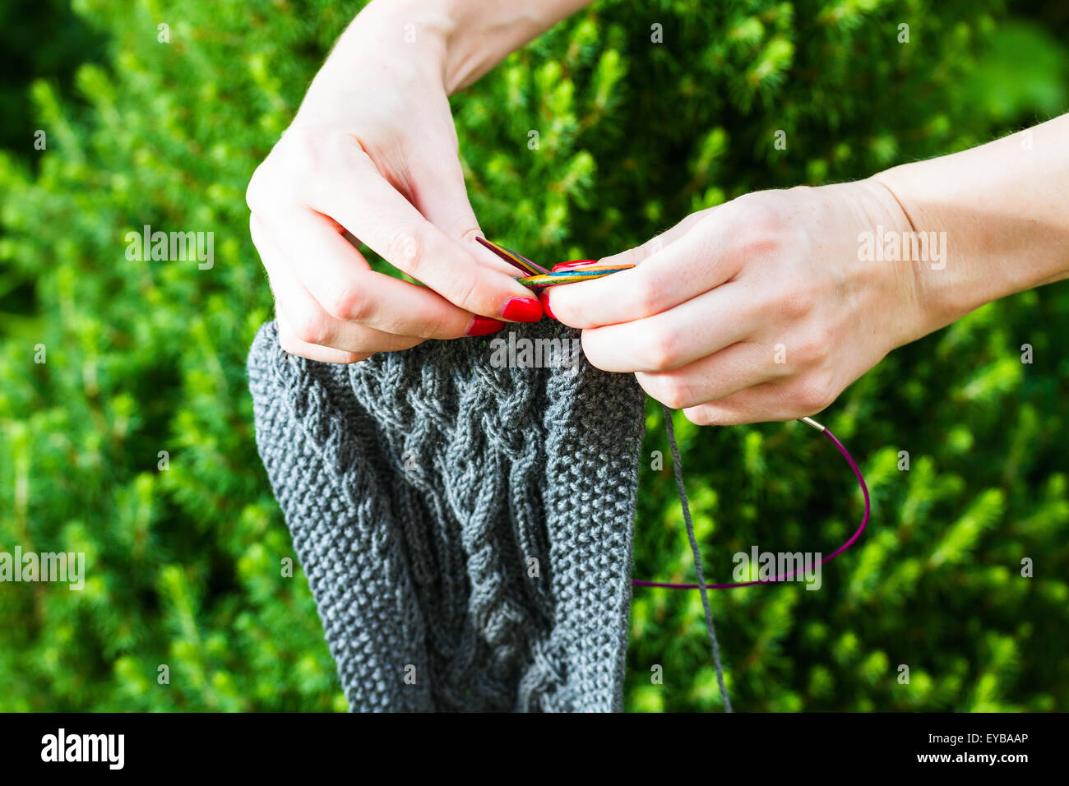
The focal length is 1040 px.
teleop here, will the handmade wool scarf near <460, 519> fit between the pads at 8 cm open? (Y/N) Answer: N
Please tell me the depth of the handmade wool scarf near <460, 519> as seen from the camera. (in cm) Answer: 36.3
